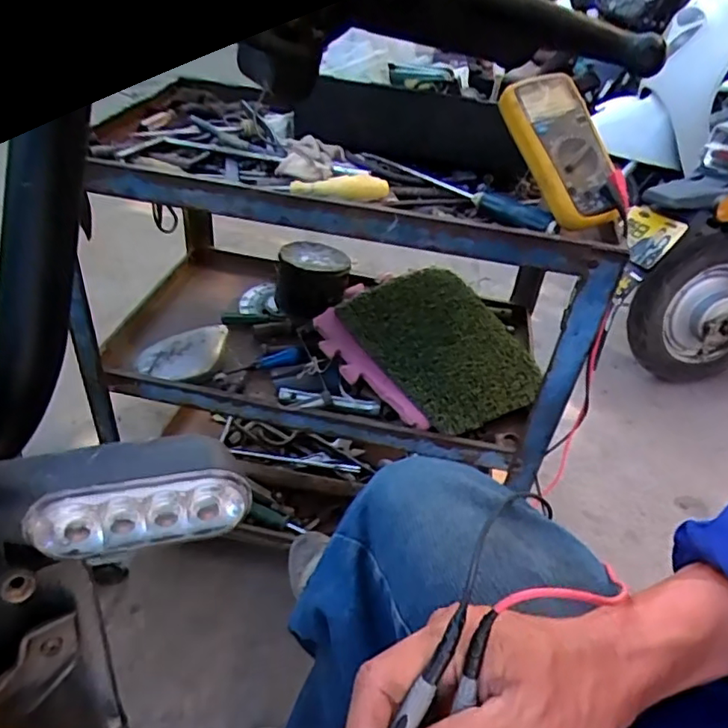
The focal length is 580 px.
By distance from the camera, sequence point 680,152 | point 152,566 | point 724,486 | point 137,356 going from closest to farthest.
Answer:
point 137,356 → point 152,566 → point 724,486 → point 680,152

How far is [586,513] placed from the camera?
1.178m

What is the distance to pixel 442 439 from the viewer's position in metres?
0.759

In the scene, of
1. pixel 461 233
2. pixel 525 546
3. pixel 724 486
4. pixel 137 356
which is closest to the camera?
pixel 525 546

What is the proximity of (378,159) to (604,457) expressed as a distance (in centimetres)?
87.7

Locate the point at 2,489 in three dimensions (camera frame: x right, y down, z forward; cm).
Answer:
(-9.4, 3.3, 15.2)

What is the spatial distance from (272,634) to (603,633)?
0.751 meters

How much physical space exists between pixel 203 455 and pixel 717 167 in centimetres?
152.2

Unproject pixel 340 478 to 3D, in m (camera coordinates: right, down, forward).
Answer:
(-0.042, 0.206, 1.045)

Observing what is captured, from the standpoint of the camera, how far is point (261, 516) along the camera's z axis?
98.1cm

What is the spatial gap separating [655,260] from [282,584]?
3.334 ft

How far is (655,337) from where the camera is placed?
1.421 metres

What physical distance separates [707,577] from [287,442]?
0.845 meters

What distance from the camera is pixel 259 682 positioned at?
0.885 metres

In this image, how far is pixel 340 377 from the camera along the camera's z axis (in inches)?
33.11

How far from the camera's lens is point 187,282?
0.984 metres

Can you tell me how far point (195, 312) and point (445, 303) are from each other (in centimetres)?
40.1

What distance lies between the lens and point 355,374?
836mm

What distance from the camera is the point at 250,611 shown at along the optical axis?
3.116ft

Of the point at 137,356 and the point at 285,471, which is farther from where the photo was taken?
the point at 285,471

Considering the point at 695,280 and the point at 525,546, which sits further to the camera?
the point at 695,280

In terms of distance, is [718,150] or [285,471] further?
[718,150]

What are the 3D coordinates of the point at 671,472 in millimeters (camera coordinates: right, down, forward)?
(667, 236, 1265)
